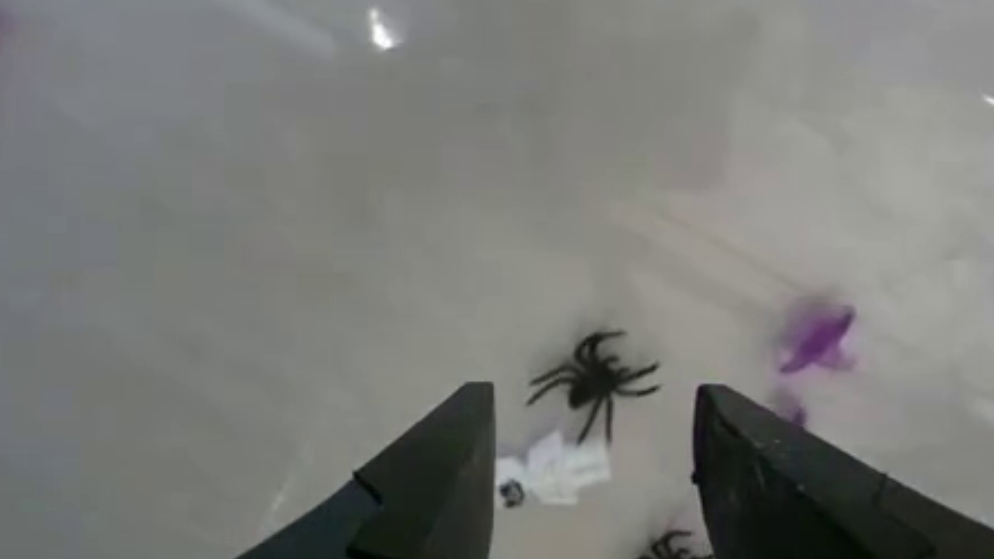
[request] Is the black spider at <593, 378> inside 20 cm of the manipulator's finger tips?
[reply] Yes
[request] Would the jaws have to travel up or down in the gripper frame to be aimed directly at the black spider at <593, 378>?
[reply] Down
